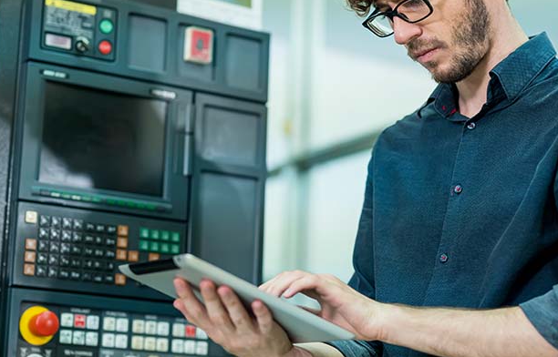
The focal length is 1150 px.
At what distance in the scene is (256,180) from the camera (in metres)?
2.32

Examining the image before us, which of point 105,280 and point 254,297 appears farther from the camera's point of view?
point 105,280

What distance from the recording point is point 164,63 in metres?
2.23

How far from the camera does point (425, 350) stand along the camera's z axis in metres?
1.39

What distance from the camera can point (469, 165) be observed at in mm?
1564

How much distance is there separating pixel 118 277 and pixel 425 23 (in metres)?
0.81

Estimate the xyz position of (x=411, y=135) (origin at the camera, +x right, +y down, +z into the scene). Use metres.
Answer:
(0.20, -0.06, 1.71)

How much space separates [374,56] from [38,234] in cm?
335

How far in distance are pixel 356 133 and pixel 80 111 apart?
3.20 meters

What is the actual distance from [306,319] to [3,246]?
2.77 ft

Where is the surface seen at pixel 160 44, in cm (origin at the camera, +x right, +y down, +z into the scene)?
(-23, -26, 223)

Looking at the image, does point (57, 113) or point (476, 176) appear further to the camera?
point (57, 113)

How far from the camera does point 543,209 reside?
4.70 ft

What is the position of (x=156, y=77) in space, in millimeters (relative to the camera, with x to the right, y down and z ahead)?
(-235, -193, 2208)

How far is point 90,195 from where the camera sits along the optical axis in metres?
2.09

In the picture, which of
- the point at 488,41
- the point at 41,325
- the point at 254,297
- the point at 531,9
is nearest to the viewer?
the point at 254,297

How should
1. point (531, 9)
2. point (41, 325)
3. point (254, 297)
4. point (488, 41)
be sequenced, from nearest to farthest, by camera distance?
point (254, 297) < point (488, 41) < point (41, 325) < point (531, 9)

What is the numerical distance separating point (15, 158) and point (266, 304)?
0.81 m

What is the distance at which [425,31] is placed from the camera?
1606mm

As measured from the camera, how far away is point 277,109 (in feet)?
19.1

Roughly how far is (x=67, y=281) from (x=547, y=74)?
3.08ft

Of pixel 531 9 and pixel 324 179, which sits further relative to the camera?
pixel 324 179

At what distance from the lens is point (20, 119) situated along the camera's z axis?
2.04 meters
